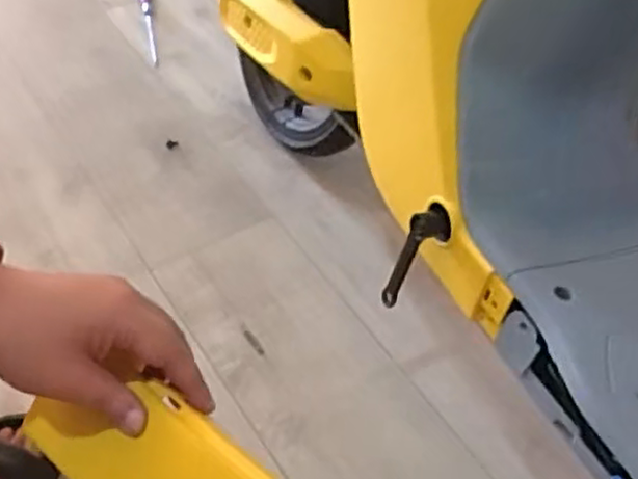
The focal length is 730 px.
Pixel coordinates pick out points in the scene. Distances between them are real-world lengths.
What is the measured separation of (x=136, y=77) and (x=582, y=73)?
78.9 centimetres

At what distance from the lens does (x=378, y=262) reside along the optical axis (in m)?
0.98

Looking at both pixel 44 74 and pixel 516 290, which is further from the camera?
pixel 44 74

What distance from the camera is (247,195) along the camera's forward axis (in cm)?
103.7

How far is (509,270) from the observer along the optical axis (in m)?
0.63

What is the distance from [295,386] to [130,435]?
50.3 centimetres

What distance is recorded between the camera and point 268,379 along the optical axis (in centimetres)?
88.1

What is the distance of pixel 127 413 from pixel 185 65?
961 millimetres

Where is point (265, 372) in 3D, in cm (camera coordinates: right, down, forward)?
(-6.6, 16.4, 88.7)

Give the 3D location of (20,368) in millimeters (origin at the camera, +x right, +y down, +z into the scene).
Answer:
(-154, 66, 360)

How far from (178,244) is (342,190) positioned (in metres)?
0.26

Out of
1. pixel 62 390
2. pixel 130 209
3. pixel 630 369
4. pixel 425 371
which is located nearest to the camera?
pixel 62 390

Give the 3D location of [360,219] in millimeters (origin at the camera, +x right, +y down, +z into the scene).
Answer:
(57, -27, 1039)

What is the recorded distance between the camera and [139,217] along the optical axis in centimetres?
102.5

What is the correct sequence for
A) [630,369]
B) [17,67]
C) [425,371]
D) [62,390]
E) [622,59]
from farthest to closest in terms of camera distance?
[17,67], [425,371], [622,59], [630,369], [62,390]

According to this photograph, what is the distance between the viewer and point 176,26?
1320 mm

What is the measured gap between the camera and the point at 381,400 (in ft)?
2.85

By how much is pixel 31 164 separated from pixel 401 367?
0.63 meters

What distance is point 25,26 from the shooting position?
4.069 feet

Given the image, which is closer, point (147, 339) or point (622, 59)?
point (147, 339)

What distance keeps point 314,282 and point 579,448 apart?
0.43 metres

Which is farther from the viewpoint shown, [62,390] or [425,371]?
[425,371]

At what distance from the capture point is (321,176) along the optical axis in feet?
3.56
